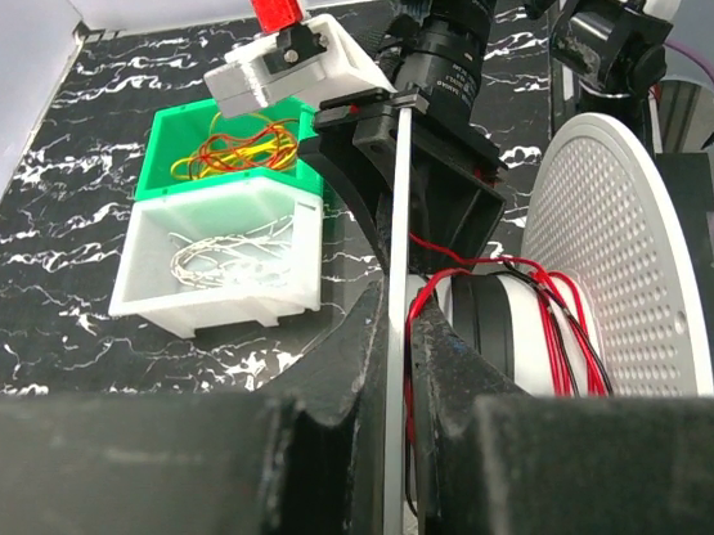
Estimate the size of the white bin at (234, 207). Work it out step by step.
Physical span ≈ 18.8 cm
Edges: (118, 272), (321, 243)
Span in the image = √((321 − 118)² + (272 − 243)²) = 205 px
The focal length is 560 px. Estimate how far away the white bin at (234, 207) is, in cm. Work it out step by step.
Distance from the camera = focal length × physical span ÷ span in the image = 560 × 18.8 ÷ 205 = 51.4 cm
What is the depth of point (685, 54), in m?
0.56
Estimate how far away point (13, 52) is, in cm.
77.9
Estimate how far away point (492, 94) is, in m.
0.61
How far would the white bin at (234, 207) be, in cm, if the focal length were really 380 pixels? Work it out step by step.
Distance from the camera = focal length × physical span ÷ span in the image = 380 × 18.8 ÷ 205 = 34.8 cm
